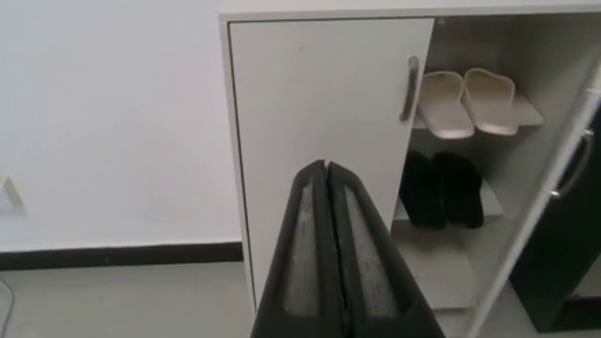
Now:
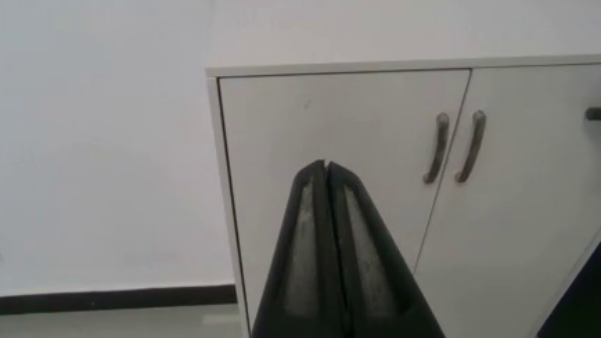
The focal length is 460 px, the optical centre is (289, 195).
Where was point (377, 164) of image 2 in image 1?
[360, 102]
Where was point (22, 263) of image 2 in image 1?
[45, 219]
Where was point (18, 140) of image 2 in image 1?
[48, 99]
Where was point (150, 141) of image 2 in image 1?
[164, 102]
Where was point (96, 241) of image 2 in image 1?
[113, 197]
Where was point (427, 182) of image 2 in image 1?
[402, 120]
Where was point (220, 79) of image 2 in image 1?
[230, 24]
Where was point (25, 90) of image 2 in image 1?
[56, 52]
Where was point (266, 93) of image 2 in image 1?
[268, 36]
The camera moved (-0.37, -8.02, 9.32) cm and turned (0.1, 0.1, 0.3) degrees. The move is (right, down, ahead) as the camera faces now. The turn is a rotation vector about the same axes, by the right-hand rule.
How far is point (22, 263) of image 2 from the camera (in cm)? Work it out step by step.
Same point in image 1: (45, 219)
Lens distortion: small
With the camera's turn undone = (45, 219) rotated by (-0.1, -0.1, -0.3) degrees = (44, 221)
Parallax in y = 221 - 263 = -42 px
Pixels from centre = 221 - 195 = 26 px
Depth = (focal length * move down - pixels from centre * move ahead) / parallax = (460 * (-8.02) - 26 * 9.32) / (-42) = (-3689.2 - 242.32) / (-42) = -3931.52 / (-42) = 93.6 cm
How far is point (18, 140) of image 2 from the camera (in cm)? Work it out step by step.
Same point in image 1: (48, 99)
Lens distortion: small
With the camera's turn undone = (48, 99) rotated by (-0.1, -0.1, -0.3) degrees = (47, 101)
Parallax in y = 101 - 140 = -39 px
Pixels from centre = 101 - 195 = -94 px
Depth = (focal length * move down - pixels from centre * move ahead) / parallax = (460 * (-8.02) - (-94) * 9.32) / (-39) = (-3689.2 - (-876.08)) / (-39) = -2813.12 / (-39) = 72.1 cm
